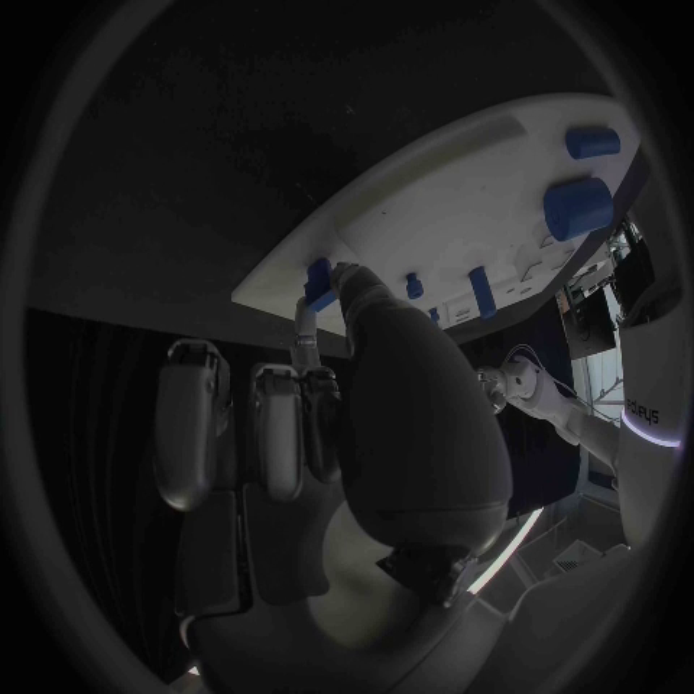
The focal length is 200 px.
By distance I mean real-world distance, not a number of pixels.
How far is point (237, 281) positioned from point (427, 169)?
150 mm

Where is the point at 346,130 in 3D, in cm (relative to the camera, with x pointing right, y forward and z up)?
(0.2, 6.8, 7.9)

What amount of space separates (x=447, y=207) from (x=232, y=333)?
25.2 cm

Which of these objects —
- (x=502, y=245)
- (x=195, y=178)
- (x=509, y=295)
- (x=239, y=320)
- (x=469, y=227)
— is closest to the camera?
(x=195, y=178)

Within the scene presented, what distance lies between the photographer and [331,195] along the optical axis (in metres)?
0.100

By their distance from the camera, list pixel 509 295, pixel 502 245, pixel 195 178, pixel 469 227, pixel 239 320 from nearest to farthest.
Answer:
pixel 195 178, pixel 469 227, pixel 502 245, pixel 239 320, pixel 509 295

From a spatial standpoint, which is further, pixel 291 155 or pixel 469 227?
pixel 469 227

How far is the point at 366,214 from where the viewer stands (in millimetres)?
89

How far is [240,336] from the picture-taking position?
0.242m

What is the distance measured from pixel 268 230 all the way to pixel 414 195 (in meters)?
0.089

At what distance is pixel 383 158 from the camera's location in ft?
0.269

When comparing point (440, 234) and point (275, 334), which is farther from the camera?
point (275, 334)

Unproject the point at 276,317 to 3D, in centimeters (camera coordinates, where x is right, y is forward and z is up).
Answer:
(-7.7, 21.9, 2.8)

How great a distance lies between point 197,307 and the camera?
161mm

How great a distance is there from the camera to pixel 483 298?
147 millimetres

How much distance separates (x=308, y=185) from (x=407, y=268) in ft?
0.282

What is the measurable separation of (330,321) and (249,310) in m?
0.101

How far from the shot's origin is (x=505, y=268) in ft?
0.591

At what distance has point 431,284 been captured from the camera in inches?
6.60

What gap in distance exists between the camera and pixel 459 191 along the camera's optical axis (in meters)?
0.078

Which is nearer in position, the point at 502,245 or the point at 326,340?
the point at 502,245

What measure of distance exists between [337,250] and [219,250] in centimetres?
8.5

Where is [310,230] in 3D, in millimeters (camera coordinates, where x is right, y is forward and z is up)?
(-20, 112, 58)
